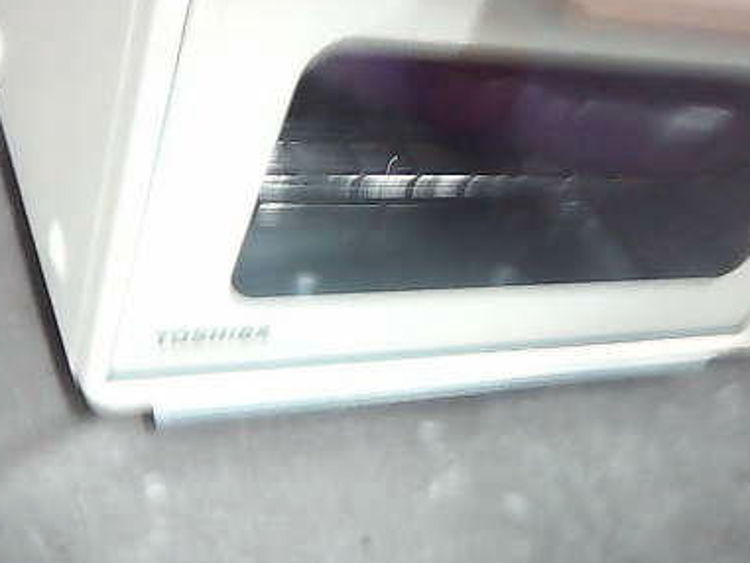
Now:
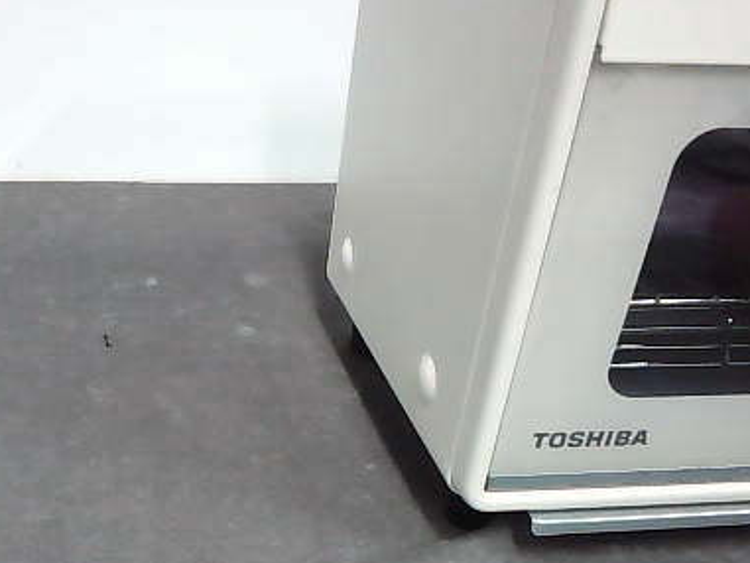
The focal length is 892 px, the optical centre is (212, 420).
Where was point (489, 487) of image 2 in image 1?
[111, 380]
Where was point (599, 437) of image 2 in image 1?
[222, 333]
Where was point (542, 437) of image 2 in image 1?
[164, 334]
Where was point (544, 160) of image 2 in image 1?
[150, 68]
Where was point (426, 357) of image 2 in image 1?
[56, 226]
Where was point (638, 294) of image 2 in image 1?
[262, 205]
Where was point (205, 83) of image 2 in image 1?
out of view
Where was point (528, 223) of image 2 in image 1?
[137, 134]
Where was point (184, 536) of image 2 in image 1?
out of view
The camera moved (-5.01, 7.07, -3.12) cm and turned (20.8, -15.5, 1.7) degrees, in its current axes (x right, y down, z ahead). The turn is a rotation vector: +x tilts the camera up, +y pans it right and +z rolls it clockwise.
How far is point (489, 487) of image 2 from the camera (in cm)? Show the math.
In image 1: (111, 380)
Lens distortion: small
Corrected for the turn = (111, 380) rotated by (-20.8, 15.5, -1.7) degrees = (362, 716)
Parallax in y = 716 - 487 = 229 px
Pixels from centre = 716 - 420 = 296 px
Depth = (focal length · move down - pixels from centre · move ahead) / parallax = (892 · 7.07 - 296 · (-3.12)) / 229 = (6306.44 - (-923.52)) / 229 = 7229.96 / 229 = 31.6 cm
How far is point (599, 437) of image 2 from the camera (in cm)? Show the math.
In image 1: (222, 333)
Lens distortion: small
Corrected for the turn = (222, 333) rotated by (-20.8, 15.5, -1.7) degrees = (480, 664)
Parallax in y = 664 - 437 = 227 px
Pixels from centre = 664 - 420 = 244 px
Depth = (focal length · move down - pixels from centre · move ahead) / parallax = (892 · 7.07 - 244 · (-3.12)) / 227 = (6306.44 - (-761.28)) / 227 = 7067.72 / 227 = 31.1 cm
